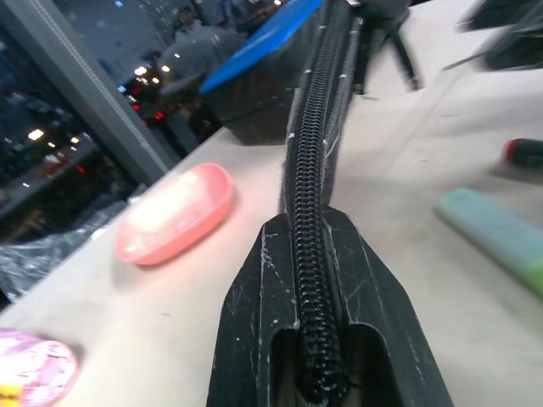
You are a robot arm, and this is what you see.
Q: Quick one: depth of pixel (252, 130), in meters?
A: 0.478 meters
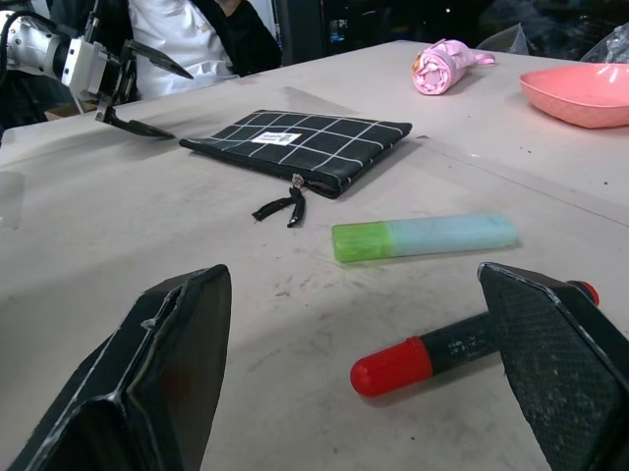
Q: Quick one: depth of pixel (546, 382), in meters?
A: 0.072 meters
